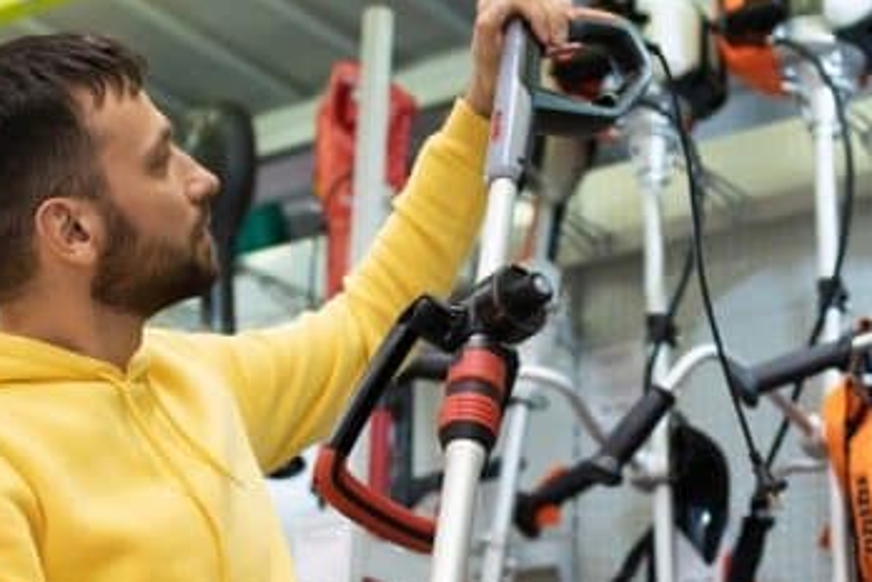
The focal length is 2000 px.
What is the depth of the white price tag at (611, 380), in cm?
367.6
